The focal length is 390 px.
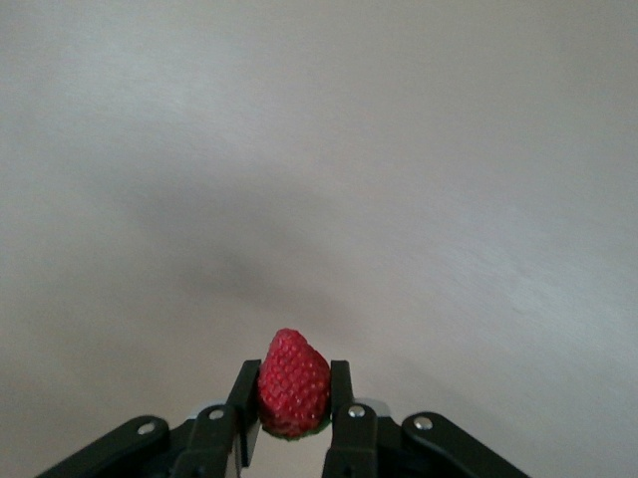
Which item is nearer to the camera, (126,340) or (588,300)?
(588,300)

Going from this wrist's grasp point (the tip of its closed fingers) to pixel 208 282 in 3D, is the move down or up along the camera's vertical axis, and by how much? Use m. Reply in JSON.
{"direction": "up", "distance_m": 0.031}

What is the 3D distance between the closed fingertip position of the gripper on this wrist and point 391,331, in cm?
10.8

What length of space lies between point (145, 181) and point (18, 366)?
0.170 metres

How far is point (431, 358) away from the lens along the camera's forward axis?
0.831 feet

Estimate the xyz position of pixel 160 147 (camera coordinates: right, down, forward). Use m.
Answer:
(-0.113, -0.066, 0.271)

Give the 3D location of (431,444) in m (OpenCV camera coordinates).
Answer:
(0.028, 0.053, 0.100)

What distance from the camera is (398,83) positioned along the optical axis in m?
0.251

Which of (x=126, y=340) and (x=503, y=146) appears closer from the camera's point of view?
(x=503, y=146)

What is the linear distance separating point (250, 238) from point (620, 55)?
259 millimetres

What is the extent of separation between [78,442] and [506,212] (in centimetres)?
34.1

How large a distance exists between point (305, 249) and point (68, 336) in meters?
0.189

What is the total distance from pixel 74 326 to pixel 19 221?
0.089 metres

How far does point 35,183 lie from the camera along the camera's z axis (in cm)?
28.3

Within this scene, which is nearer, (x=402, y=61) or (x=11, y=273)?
(x=402, y=61)

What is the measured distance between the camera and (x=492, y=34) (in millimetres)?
243

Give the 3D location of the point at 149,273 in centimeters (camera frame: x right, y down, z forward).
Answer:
(-12.3, 2.3, 27.4)

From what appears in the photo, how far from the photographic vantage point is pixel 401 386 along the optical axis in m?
0.256

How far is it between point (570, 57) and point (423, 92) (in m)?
0.092

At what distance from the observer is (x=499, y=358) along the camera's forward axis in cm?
24.8

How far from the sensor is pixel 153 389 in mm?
274

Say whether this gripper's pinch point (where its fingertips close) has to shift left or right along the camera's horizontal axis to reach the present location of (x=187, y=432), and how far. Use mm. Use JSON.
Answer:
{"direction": "left", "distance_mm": 29}

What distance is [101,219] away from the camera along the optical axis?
0.910 ft

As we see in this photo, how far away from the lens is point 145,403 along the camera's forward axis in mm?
276

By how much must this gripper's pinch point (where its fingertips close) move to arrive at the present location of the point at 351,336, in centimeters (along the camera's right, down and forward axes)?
(3.1, 0.4, 9.5)
